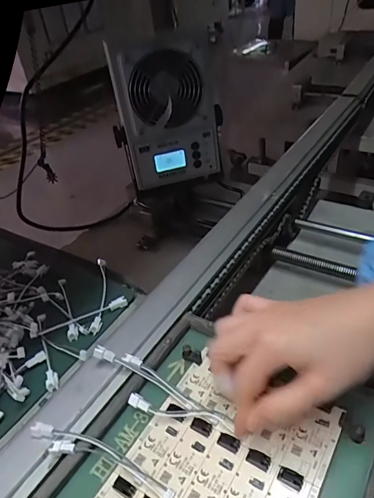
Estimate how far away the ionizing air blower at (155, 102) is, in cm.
60.7
